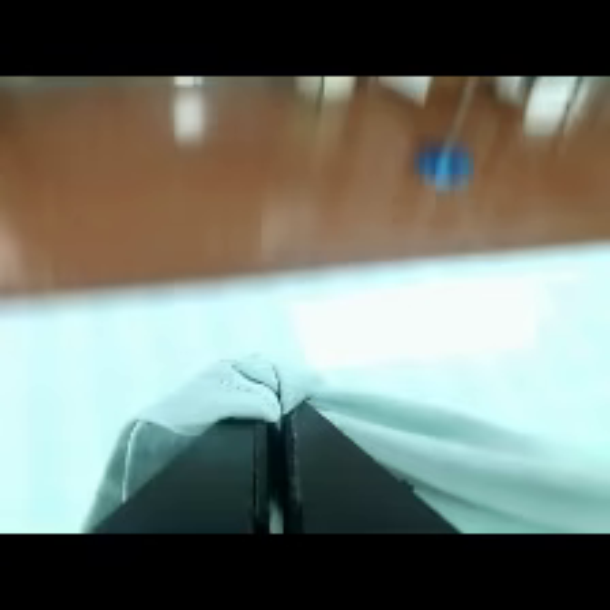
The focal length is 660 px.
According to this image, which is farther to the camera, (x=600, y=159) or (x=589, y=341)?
(x=600, y=159)

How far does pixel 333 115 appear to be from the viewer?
7.504 feet

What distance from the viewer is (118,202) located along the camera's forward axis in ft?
5.95

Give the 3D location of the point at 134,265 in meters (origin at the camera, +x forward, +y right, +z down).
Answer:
(1.652, -0.376, -0.127)

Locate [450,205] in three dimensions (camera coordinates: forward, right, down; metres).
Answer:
(2.012, 0.512, -0.339)

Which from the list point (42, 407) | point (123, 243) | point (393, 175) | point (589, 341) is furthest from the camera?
point (393, 175)

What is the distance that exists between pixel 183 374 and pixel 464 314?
41.7 cm

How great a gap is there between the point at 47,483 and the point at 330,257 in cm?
118.7

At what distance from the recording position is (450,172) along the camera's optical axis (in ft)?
7.00

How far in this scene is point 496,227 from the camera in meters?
1.96

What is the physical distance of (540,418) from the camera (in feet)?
2.77

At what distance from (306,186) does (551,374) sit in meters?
1.23

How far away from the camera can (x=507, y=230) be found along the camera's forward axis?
196.2 cm

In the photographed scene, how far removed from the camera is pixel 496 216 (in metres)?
2.00

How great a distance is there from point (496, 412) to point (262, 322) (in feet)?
1.08

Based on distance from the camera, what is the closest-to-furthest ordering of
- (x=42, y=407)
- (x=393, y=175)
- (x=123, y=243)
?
(x=42, y=407)
(x=123, y=243)
(x=393, y=175)

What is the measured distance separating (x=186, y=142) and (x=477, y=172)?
95.3 centimetres

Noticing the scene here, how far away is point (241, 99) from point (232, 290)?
152.8 centimetres

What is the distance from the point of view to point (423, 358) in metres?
0.89

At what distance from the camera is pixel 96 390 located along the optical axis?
79.9 centimetres

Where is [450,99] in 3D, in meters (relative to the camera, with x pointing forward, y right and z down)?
(2.468, 0.629, -0.818)

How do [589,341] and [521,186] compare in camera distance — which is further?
[521,186]

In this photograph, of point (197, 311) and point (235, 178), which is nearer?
point (197, 311)
